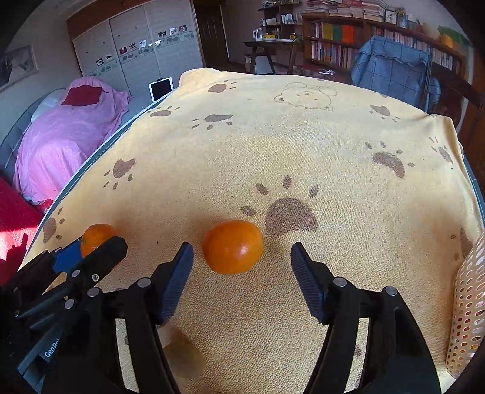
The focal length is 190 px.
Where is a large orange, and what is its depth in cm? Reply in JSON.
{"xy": [233, 244], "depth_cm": 11.3}
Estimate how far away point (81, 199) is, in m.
0.203
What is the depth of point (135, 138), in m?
0.268
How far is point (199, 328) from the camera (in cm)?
10.7
